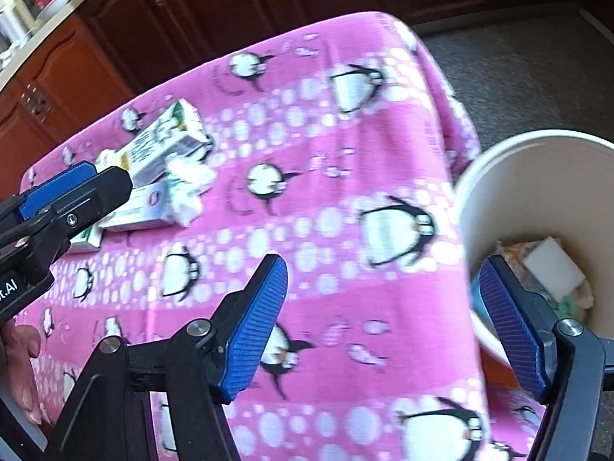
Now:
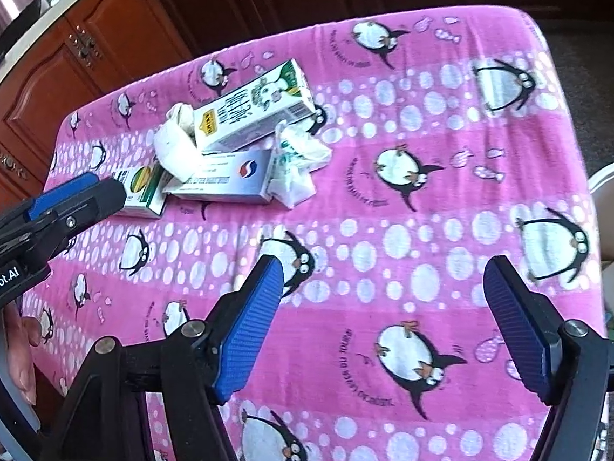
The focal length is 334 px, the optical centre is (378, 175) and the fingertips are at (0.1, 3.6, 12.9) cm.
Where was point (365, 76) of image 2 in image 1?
[240, 103]
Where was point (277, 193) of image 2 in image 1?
[172, 215]
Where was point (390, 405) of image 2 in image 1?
[258, 388]
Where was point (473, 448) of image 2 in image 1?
[329, 430]
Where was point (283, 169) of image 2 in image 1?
[170, 194]
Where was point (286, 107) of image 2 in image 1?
[177, 141]
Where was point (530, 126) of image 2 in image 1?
[378, 121]
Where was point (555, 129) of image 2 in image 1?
[401, 119]
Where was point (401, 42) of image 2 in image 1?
[269, 66]
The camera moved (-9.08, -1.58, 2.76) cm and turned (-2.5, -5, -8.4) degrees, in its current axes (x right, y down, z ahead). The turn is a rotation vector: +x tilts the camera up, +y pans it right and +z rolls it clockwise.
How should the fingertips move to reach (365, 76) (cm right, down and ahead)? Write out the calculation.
Same point in image 1: (240, 103)
Lens distortion: too large to triangulate
Estimated depth ≈ 30.6 cm
Right of the camera ≈ -1.3 cm
Down from the camera ≈ -9.4 cm
Offset = (right, down, depth) − fingertips = (-1.3, -9.4, 30.6) − (0.1, 3.6, 12.9) = (-1.4, -13.0, 17.7) cm
Would the fingertips close on that exact spot? no
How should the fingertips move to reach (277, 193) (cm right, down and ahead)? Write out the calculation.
Same point in image 1: (172, 215)
Lens distortion: too large to triangulate
Estimated depth ≈ 25.7 cm
Right of the camera ≈ -8.0 cm
Down from the camera ≈ 1.4 cm
Offset = (right, down, depth) − fingertips = (-8.0, 1.4, 25.7) − (0.1, 3.6, 12.9) = (-8.1, -2.2, 12.8) cm
Would the fingertips close on that exact spot? no
